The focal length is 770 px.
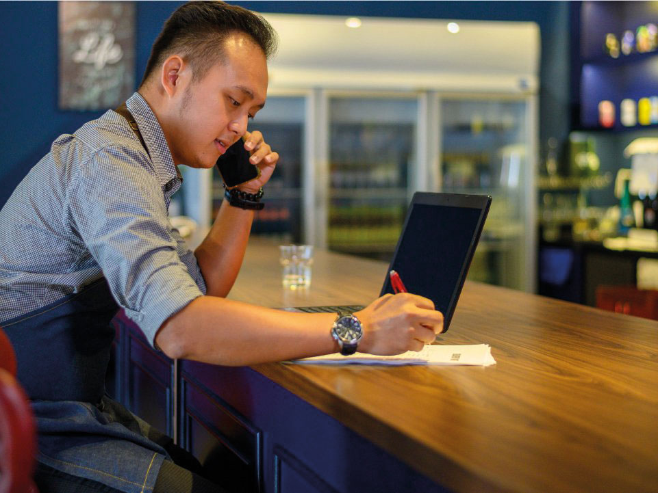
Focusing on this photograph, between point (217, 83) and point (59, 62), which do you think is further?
point (59, 62)

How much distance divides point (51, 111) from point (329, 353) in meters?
4.41

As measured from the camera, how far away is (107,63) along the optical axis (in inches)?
202

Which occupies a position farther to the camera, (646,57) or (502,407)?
(646,57)

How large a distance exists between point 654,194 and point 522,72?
137 centimetres

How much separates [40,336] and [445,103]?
4818 mm

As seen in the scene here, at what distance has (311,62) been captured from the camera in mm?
5181

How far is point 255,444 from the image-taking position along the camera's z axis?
143 centimetres

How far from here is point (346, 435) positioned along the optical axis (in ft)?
3.63

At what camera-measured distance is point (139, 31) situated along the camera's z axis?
17.1 feet

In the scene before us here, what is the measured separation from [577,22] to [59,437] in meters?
5.45

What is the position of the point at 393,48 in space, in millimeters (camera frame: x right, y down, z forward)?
(441, -1359, 5287)

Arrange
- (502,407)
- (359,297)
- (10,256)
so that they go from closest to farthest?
1. (502,407)
2. (10,256)
3. (359,297)

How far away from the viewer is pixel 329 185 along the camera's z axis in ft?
18.2

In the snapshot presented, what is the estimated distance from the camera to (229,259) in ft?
6.10

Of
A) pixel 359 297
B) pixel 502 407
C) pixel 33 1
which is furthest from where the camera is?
pixel 33 1

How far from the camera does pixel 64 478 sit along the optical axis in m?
1.22

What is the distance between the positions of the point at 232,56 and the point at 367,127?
423cm

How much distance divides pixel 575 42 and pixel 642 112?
770 millimetres

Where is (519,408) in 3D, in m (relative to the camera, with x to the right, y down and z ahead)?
(0.24, 0.20, 0.97)

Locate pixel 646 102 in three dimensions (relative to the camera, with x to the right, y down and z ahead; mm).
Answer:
(2256, -1023, 5449)

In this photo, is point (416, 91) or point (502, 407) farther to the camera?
point (416, 91)

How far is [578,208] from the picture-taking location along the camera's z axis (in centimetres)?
585
